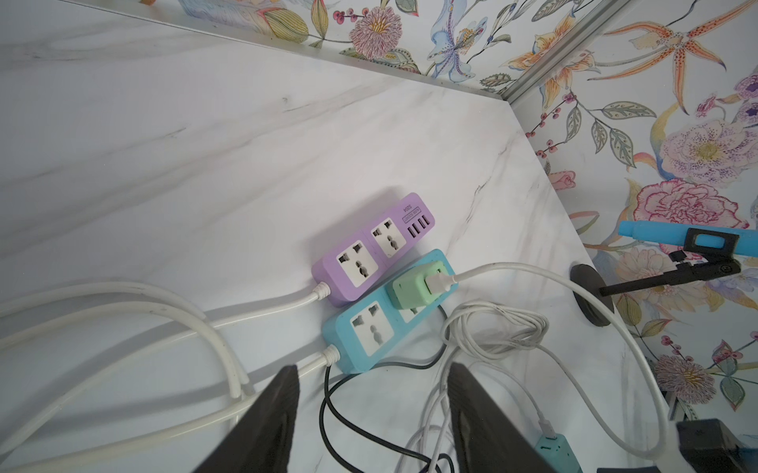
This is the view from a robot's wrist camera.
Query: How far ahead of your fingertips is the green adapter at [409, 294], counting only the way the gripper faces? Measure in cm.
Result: 12.3
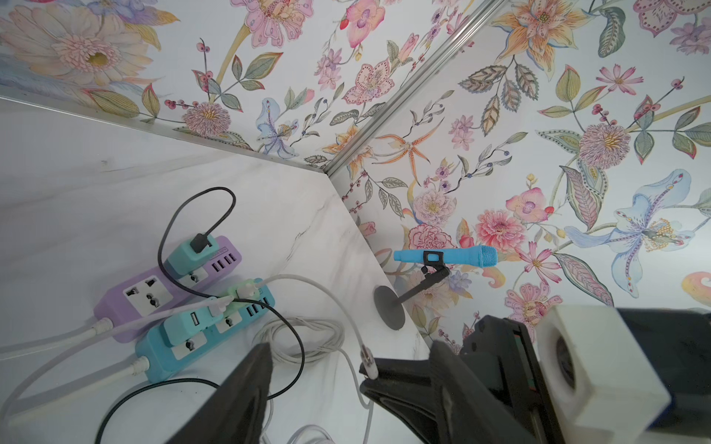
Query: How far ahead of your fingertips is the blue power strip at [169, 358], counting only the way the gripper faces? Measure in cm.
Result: 10.0
